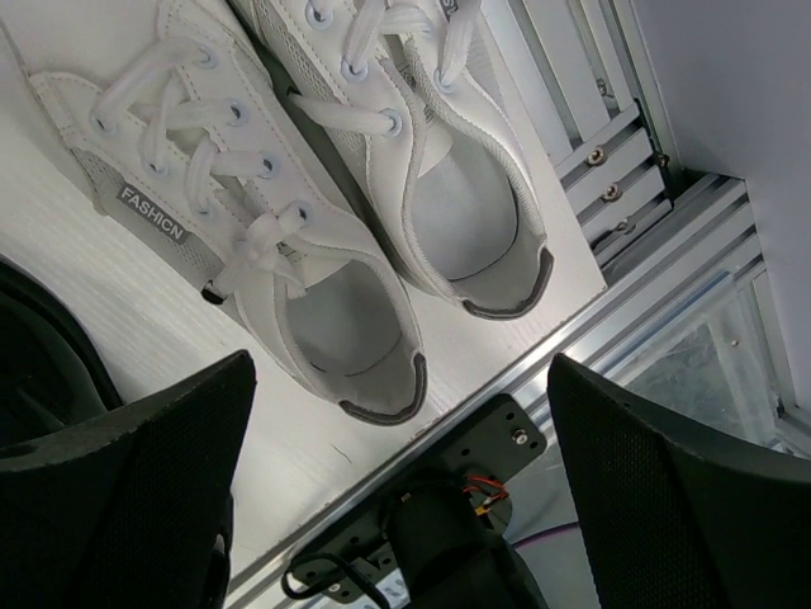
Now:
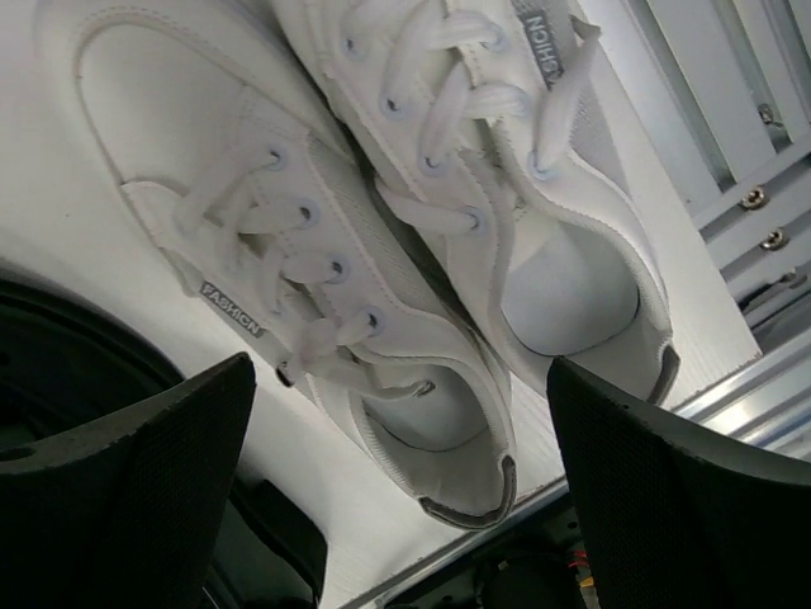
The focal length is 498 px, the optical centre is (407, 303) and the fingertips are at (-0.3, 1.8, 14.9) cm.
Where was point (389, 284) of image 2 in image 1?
[316, 182]
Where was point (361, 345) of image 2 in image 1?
[294, 236]
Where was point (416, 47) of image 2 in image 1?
out of view
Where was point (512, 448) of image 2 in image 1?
[421, 346]
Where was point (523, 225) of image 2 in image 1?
[430, 135]
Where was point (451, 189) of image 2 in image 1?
[372, 93]
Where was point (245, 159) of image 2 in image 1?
[175, 53]
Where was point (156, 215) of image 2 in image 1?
[70, 110]
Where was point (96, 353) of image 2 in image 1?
out of view
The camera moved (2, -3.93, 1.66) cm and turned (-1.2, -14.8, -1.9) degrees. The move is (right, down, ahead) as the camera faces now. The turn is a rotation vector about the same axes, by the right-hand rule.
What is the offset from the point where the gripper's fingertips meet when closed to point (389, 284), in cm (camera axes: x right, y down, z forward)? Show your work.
Match in image 1: (316, 182)
Lens distortion: small
Corrected for the turn = (316, 182) rotated by (1.2, 14.8, 1.9) degrees = (450, 172)
Disparity in y = 172 − 284 = -112 px
Pixels from centre = 172 − 303 = -131 px
Depth = (focal length × move down − pixels from centre × move ahead) ÷ disparity = (498 × (-3.93) − (-131) × 1.66) ÷ (-112) = (-1957.14 − (-217.46)) ÷ (-112) = -1739.68 ÷ (-112) = 15.5 cm
Right of the camera = (x − centre x) × depth ÷ focal length = (389 − 407) × 15.5 ÷ 498 = -0.6 cm
Down from the camera = (y − centre y) × depth ÷ focal length = (284 − 303) × 15.5 ÷ 498 = -0.6 cm
Offset = (right, down, depth) − fingertips = (-0.6, -0.6, 15.5) − (-0.3, 1.8, 14.9) = (-0.3, -2.4, 0.6) cm
Between the fingers? no
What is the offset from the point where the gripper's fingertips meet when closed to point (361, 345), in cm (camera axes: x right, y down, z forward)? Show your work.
Match in image 1: (294, 236)
Lens distortion: small
Corrected for the turn = (294, 236) rotated by (1.2, 14.8, 1.9) degrees = (427, 225)
Disparity in y = 225 − 345 = -120 px
Pixels from centre = 225 − 303 = -78 px
Depth = (focal length × move down − pixels from centre × move ahead) ÷ disparity = (498 × (-3.93) − (-78) × 1.66) ÷ (-120) = (-1957.14 − (-129.48)) ÷ (-120) = -1827.66 ÷ (-120) = 15.2 cm
Right of the camera = (x − centre x) × depth ÷ focal length = (361 − 407) × 15.2 ÷ 498 = -1.4 cm
Down from the camera = (y − centre y) × depth ÷ focal length = (345 − 303) × 15.2 ÷ 498 = 1.3 cm
Offset = (right, down, depth) − fingertips = (-1.4, 1.3, 15.2) − (-0.3, 1.8, 14.9) = (-1.1, -0.5, 0.3) cm
Between the fingers? maybe
